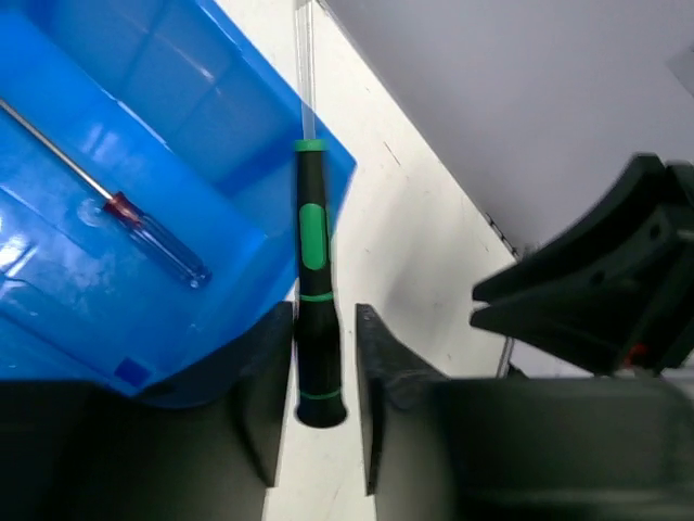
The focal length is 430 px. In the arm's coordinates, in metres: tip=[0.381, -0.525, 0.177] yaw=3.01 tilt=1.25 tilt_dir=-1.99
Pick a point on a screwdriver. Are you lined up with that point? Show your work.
Screwdriver: at (157, 243)
Where the gripper would land, going straight down: (172, 339)
Gap right in the picture ≈ -0.017 m
Gap up in the picture ≈ 0.057 m
Picture right, in the arm's axes = (cos(yaw), sin(yaw)) = (cos(3.01), sin(3.01)) = (-0.991, 0.131)
Picture up, in the arm's axes = (-sin(yaw), cos(yaw)) = (-0.131, -0.991)
Move = gap right × picture right + gap up × picture up = -0.017 × (-0.991, 0.131) + 0.057 × (-0.131, -0.991) = (0.009, -0.059) m
Target = tip + move = (0.381, -0.525) + (0.009, -0.059) = (0.390, -0.584) m
Distance to move = √(0.009² + (-0.059)²) = 0.060 m
Lined up (within 0.02 m)? 0.060 ≥ 0.02, so no
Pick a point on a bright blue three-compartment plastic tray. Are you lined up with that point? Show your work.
Bright blue three-compartment plastic tray: at (153, 91)
Where the gripper would land, going straight down: (172, 339)
Gap right in the picture ≈ -0.040 m
Gap up in the picture ≈ 0.133 m
Picture right, in the arm's axes = (cos(yaw), sin(yaw)) = (cos(3.01), sin(3.01)) = (-0.991, 0.131)
Picture up, in the arm's axes = (-sin(yaw), cos(yaw)) = (-0.131, -0.991)
Move = gap right × picture right + gap up × picture up = -0.040 × (-0.991, 0.131) + 0.133 × (-0.131, -0.991) = (0.022, -0.137) m
Target = tip + move = (0.381, -0.525) + (0.022, -0.137) = (0.403, -0.662) m
Distance to move = √(0.022² + (-0.137)²) = 0.139 m
Lined up (within 0.02 m)? 0.139 ≥ 0.02, so no
